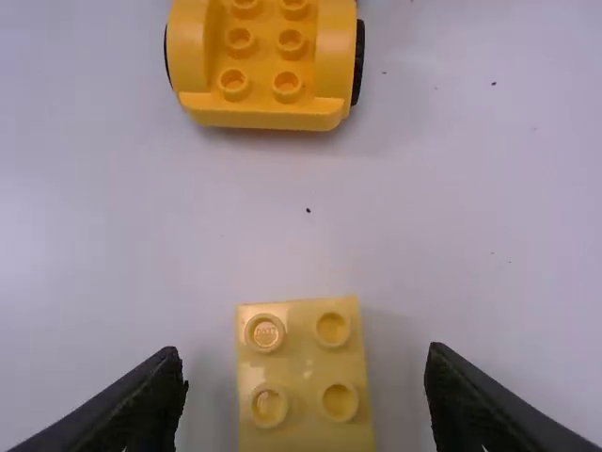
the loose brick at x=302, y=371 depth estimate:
9 centimeters.
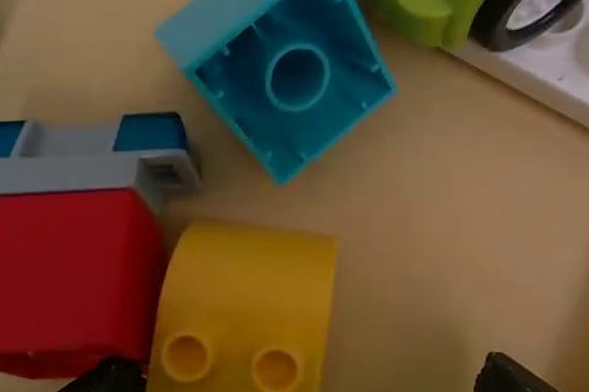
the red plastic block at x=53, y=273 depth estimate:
8 centimeters.
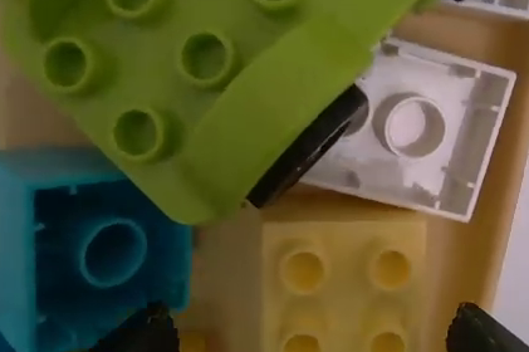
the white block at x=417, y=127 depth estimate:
10 centimeters.
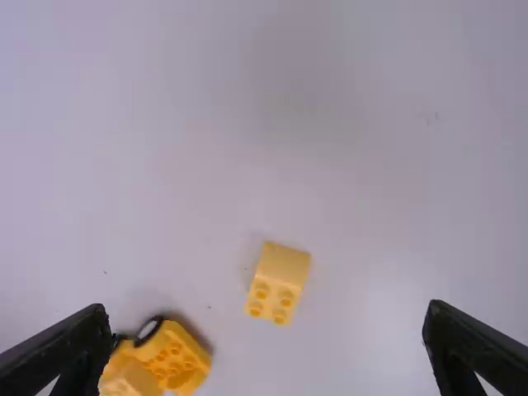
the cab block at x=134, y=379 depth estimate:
24 centimeters.
